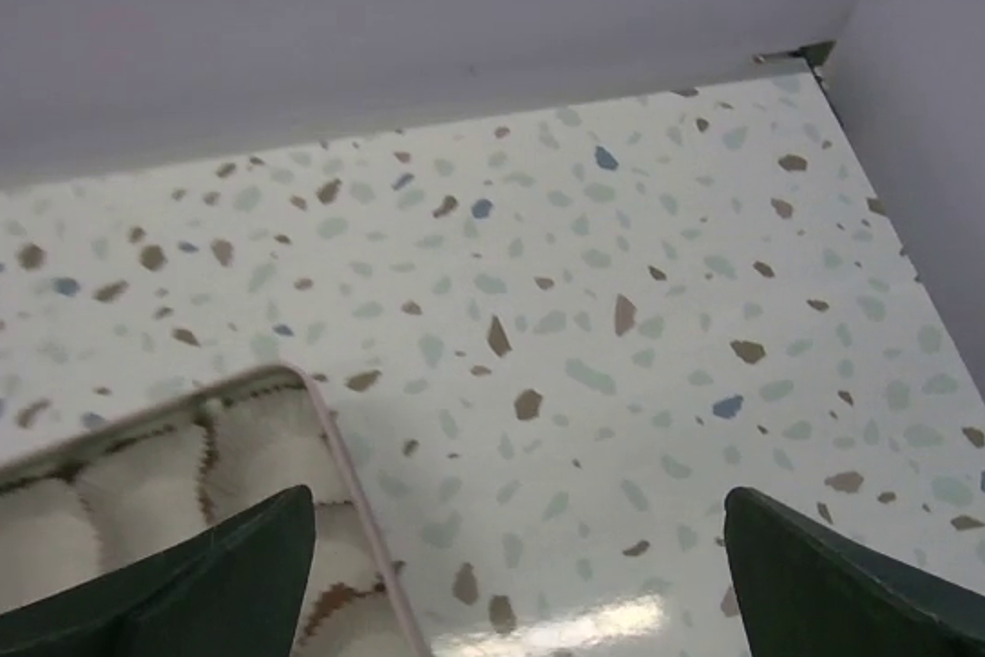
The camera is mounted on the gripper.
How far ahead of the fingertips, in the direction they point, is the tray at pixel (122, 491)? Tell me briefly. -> Roughly 10.3 centimetres ahead of the tips.
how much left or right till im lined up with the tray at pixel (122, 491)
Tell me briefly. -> Maybe 18.6 centimetres left.
